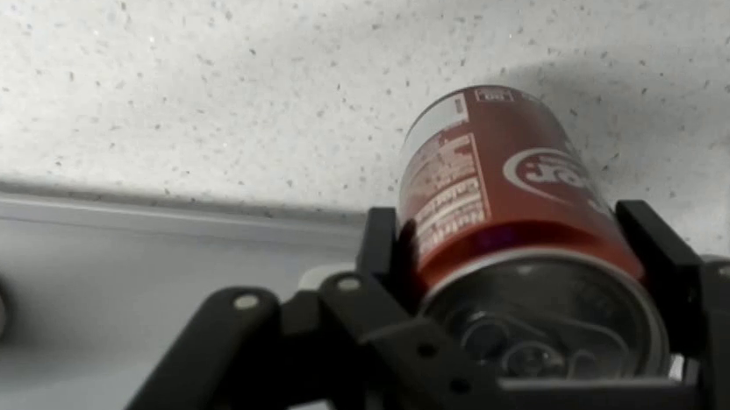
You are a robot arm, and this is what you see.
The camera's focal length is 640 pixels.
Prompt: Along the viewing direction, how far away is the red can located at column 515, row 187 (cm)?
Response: 14.1 cm.

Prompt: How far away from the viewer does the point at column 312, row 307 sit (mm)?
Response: 125 mm.

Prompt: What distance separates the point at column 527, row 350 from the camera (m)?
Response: 0.137 m.

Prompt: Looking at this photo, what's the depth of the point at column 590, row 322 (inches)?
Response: 5.3 in.

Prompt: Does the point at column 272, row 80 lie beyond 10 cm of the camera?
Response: Yes.

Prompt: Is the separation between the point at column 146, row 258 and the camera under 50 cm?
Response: Yes.

